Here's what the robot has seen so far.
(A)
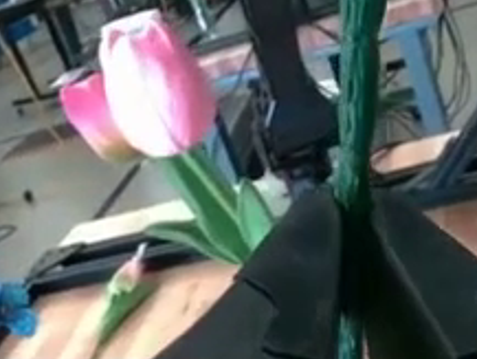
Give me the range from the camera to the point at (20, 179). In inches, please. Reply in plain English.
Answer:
Approximately 199.2 inches.
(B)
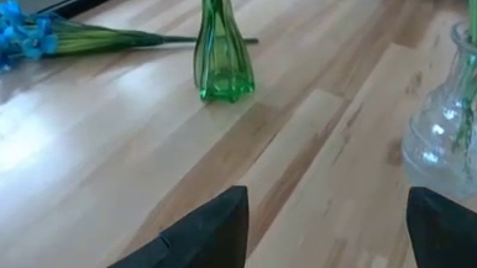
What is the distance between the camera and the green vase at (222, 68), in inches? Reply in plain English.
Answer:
16.3 inches or so.
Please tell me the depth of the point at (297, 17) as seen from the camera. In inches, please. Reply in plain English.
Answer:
22.7 inches from the camera.
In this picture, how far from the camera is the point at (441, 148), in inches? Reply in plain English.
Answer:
It's roughly 10.8 inches from the lens.
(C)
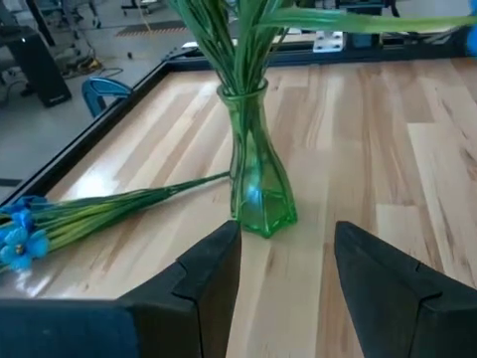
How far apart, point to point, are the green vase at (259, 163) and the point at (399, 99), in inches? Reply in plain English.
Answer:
That's roughly 11.9 inches.
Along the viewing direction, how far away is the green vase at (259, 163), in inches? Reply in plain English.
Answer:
Maybe 9.3 inches.
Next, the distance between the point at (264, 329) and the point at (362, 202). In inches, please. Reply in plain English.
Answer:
Best guess: 5.9 inches.
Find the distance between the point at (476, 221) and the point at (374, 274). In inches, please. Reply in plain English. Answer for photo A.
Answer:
25.7 inches
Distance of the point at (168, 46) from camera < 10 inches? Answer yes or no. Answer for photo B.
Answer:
no
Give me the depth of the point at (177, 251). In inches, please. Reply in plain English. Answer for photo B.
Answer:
About 2.8 inches from the camera.
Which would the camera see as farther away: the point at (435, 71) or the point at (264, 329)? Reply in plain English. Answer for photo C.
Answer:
The farther one is the point at (435, 71).
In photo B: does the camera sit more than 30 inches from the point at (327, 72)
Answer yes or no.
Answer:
no
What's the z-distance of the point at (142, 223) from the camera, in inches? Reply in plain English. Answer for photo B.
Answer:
I'd estimate 12.5 inches.
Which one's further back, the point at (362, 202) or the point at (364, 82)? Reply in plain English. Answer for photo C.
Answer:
The point at (364, 82) is the farther one.
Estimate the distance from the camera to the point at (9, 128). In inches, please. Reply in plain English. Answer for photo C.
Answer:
About 119.7 inches.
